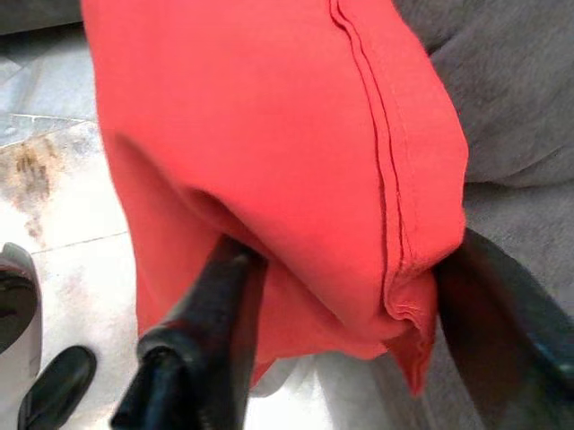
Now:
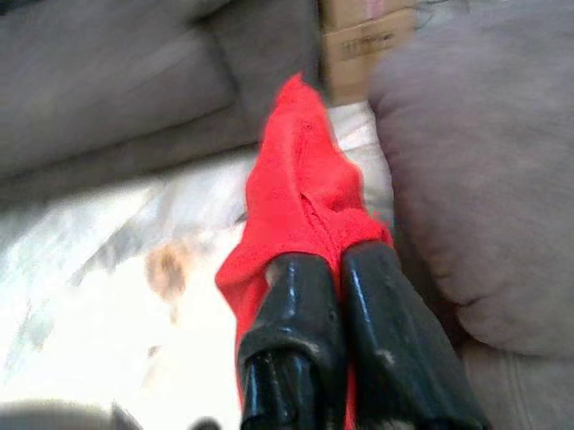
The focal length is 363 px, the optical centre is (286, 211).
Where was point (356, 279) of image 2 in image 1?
on the gripper
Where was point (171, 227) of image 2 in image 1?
[31, 121]
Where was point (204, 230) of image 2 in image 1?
[77, 125]
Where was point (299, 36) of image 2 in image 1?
out of view
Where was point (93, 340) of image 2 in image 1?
out of view
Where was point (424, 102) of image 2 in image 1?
out of view
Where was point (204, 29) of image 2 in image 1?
out of view
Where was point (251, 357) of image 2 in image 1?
on the gripper
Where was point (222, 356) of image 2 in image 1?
[96, 275]
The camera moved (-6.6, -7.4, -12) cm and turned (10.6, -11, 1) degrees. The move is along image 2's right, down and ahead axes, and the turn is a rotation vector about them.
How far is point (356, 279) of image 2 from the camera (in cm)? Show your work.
Same point in image 1: it moves with the camera, so can't triangulate
Depth ≈ 6.9 cm
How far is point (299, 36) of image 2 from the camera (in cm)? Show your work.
Same point in image 1: out of view, so can't triangulate
Depth ≈ 79.0 cm
